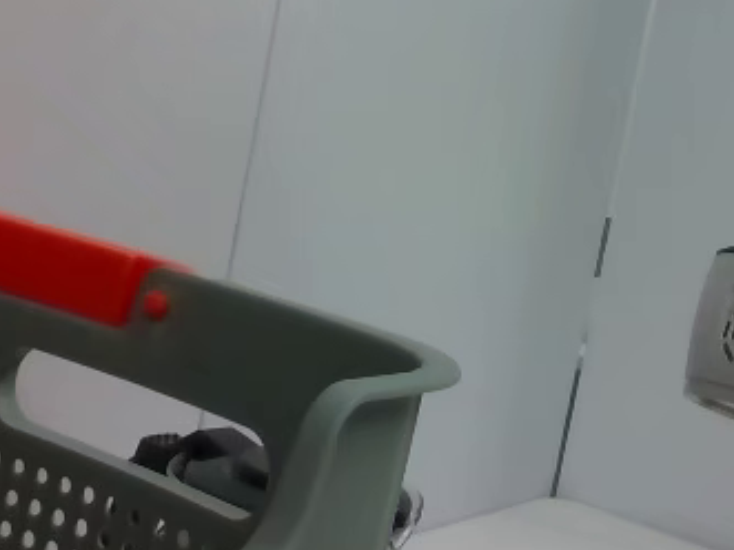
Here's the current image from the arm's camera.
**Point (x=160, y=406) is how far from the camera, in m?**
0.644 m.

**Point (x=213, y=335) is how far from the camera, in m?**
0.402 m.

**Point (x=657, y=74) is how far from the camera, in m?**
0.952 m.

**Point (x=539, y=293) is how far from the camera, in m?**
0.910 m.

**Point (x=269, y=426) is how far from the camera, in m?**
0.388 m.

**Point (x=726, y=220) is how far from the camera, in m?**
0.927 m.

